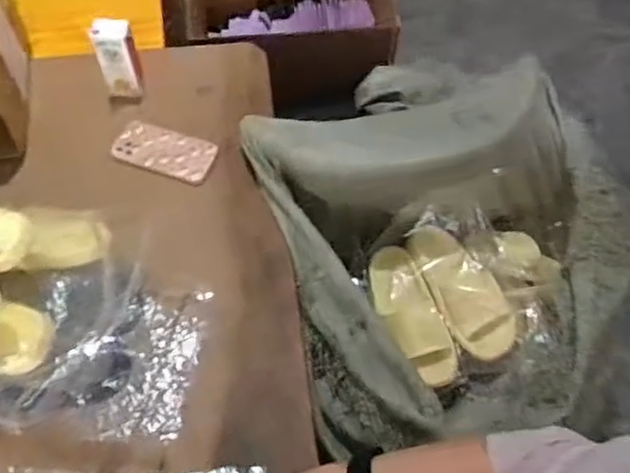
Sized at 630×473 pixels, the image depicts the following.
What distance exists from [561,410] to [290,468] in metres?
0.445

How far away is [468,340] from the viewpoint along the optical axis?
2.997 feet

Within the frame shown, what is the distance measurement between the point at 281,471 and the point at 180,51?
2.247 feet

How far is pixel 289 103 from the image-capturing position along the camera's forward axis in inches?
56.83

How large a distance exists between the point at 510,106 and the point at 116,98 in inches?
25.64

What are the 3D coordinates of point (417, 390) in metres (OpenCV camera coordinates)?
(0.149, 0.223, 0.890)

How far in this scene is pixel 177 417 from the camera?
780mm

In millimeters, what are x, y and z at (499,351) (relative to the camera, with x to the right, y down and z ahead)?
(272, 169, 905)

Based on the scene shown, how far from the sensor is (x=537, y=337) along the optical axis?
896mm

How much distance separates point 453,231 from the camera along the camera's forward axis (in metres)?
0.992

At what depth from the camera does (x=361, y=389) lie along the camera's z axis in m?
0.888

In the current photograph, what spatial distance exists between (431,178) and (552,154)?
20.2 centimetres

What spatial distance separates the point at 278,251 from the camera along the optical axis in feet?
2.952

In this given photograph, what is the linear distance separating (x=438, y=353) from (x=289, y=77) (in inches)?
30.88

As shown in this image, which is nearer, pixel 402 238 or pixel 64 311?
pixel 64 311

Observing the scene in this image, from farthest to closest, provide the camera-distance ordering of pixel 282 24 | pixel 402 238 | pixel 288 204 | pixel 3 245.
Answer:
pixel 282 24
pixel 402 238
pixel 288 204
pixel 3 245

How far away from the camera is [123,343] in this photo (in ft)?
2.692

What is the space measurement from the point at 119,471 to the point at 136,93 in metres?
0.571

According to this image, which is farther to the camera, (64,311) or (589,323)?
(589,323)

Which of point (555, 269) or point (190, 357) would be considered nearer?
point (190, 357)

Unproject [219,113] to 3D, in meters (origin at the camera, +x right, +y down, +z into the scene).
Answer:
(-0.162, -0.209, 1.051)

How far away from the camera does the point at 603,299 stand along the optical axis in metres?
0.948

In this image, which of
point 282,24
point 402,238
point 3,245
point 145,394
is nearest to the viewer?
point 3,245
